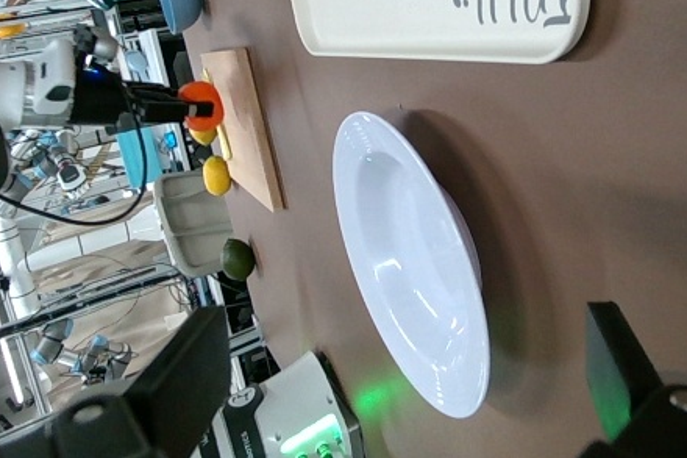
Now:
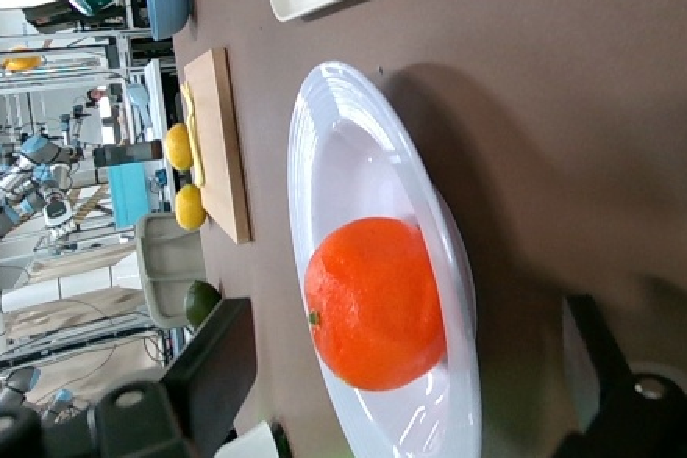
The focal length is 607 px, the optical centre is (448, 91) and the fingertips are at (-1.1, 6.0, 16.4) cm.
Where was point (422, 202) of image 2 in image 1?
[439, 208]
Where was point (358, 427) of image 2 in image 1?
[402, 351]
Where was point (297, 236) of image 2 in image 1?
[344, 225]
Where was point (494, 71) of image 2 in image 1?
[484, 129]
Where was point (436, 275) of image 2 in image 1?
[451, 253]
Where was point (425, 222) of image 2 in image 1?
[442, 221]
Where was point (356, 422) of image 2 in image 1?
[401, 348]
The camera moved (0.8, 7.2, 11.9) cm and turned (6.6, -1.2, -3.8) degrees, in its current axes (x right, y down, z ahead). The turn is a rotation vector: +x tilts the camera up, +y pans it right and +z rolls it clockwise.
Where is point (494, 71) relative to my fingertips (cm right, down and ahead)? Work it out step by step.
Same point in image 1: (484, 129)
Lens distortion: small
Corrected for the turn = (484, 129) rotated by (-6.6, 1.2, 3.8) degrees = (492, 203)
Disparity in y = 203 - 71 = 132 px
Pixels from centre = 203 - 91 = 112 px
Depth = (focal length × move down - pixels from centre × move ahead) / disparity = (607 × 7.2 - 112 × 11.9) / 132 = (4370.4 - 1332.8) / 132 = 3037.6 / 132 = 23.0 cm
Right of the camera = (x - centre x) × depth / focal length = (494 - 448) × 23.0 / 607 = 1.7 cm
Down from the camera = (y - centre y) × depth / focal length = (71 - 91) × 23.0 / 607 = -0.8 cm
From the fingertips = (right, down, depth) - fingertips = (1.7, -0.8, 23.0) - (-1.1, 6.0, 16.4) = (2.8, -6.8, 6.6) cm
Between the fingers? no
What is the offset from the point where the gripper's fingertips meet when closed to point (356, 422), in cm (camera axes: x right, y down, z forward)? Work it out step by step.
Same point in image 1: (401, 348)
Lens distortion: small
Corrected for the turn = (401, 348) rotated by (-6.6, 1.2, 3.8) degrees = (391, 431)
Disparity in x = 391 - 356 = 35 px
Pixels from centre = 391 - 448 = -57 px
Depth = (focal length × move right - pixels from centre × move ahead) / disparity = (607 × 0.8 - (-57) × 11.9) / 35 = (485.6 - (-678.3)) / 35 = 1163.9 / 35 = 33.3 cm
Right of the camera ≈ -5.1 cm
Down from the camera ≈ 18.4 cm
From the fingertips = (right, down, depth) - fingertips = (-5.1, 18.4, 33.3) - (-1.1, 6.0, 16.4) = (-4.0, 12.4, 16.9) cm
Between the fingers? no
